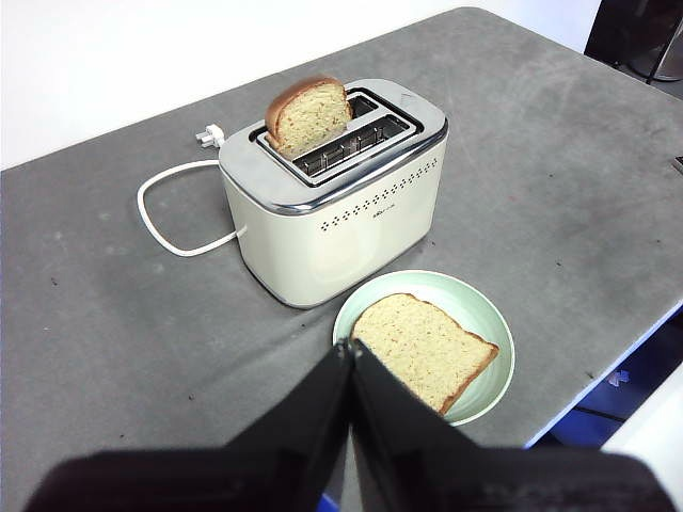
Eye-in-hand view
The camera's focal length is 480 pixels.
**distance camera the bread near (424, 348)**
53.8 centimeters

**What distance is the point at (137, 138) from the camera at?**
82.9 centimeters

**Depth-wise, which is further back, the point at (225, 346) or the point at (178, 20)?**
the point at (178, 20)

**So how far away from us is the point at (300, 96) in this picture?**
50.1 centimeters

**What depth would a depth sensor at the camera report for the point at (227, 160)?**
50.1 centimeters

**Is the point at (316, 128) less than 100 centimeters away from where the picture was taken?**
yes

